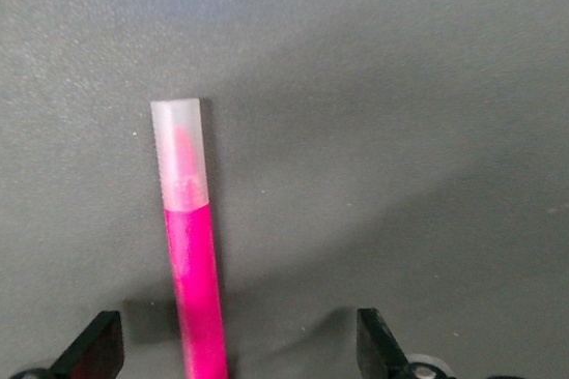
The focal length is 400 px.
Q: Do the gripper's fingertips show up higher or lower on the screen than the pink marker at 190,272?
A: The gripper's fingertips are lower in the photo.
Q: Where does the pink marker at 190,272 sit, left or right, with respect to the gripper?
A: That's left.
